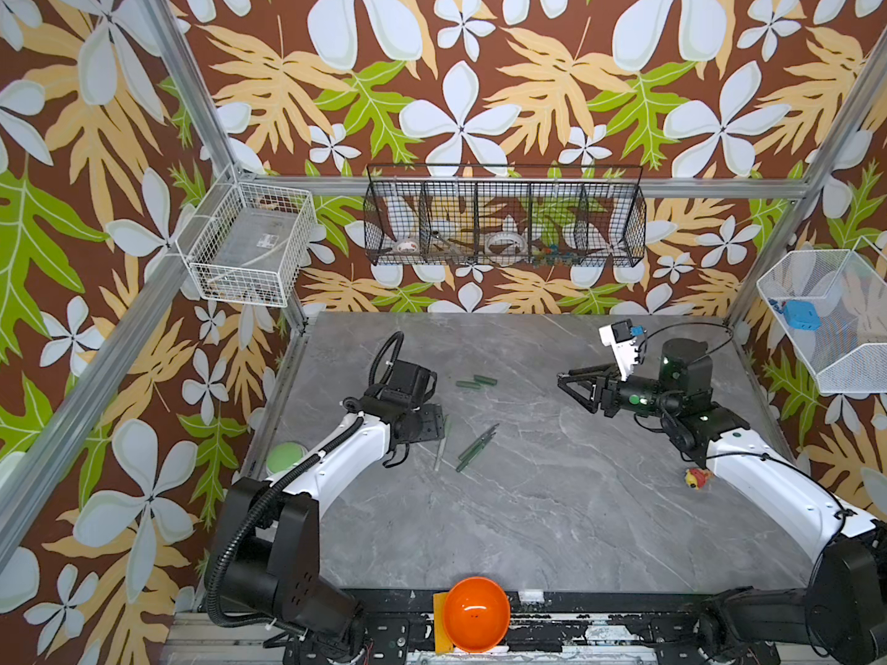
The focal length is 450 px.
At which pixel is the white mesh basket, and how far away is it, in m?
(874, 332), 0.796 m
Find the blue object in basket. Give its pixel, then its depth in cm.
(801, 316), 86.5 cm
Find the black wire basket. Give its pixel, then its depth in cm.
(510, 216), 100.9 cm
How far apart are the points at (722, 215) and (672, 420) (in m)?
0.63
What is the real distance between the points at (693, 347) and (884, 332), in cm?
40.6
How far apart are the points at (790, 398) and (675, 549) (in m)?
0.47
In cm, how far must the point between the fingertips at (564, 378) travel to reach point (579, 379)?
5.5
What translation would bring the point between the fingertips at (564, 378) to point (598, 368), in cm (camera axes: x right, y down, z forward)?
5.7, -1.7, -0.3
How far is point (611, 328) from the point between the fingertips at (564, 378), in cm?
12.2
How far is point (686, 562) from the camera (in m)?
0.84
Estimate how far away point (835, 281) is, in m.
0.89
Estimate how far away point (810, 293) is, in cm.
96.3
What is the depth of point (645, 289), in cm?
119.7
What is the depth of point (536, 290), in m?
1.19
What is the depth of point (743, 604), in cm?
60.8
